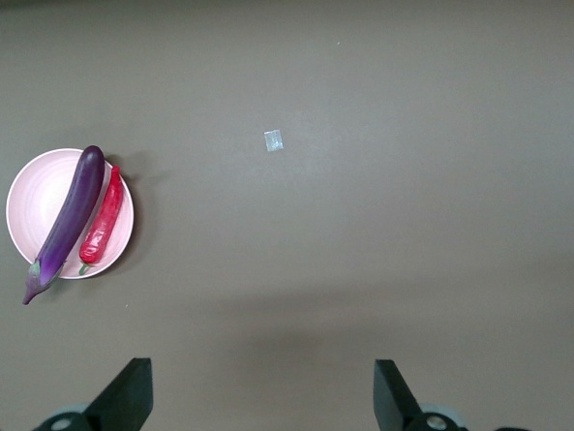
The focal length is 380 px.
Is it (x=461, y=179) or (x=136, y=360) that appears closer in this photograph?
(x=136, y=360)

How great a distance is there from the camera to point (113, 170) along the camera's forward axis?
534mm

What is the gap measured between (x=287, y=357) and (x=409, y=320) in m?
0.198

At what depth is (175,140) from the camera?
1.903 feet

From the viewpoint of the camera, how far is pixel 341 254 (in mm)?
573

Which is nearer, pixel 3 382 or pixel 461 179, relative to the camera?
pixel 461 179

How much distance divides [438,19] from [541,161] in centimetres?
26.0

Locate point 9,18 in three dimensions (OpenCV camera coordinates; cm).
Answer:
(-42.8, -30.3, 58.5)

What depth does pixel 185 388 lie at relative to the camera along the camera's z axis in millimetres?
590

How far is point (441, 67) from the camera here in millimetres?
559

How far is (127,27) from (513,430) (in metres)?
0.665

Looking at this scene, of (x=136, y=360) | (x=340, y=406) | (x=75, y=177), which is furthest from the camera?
(x=340, y=406)

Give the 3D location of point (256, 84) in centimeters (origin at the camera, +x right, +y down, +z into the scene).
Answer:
(-4.5, -19.8, 57.2)

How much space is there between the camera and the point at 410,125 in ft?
1.850

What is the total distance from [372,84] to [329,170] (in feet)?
0.469

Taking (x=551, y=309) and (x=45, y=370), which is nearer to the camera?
(x=551, y=309)

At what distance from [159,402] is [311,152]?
1.522 ft

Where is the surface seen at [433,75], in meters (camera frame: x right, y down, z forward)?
(0.218, -0.209, 0.560)

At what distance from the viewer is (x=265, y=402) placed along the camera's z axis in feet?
1.917

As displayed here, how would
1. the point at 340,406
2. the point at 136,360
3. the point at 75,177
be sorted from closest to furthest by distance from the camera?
the point at 136,360, the point at 75,177, the point at 340,406

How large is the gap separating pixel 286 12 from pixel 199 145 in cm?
23.8

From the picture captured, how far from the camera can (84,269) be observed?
1.856 ft

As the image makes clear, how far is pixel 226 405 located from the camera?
1.927ft
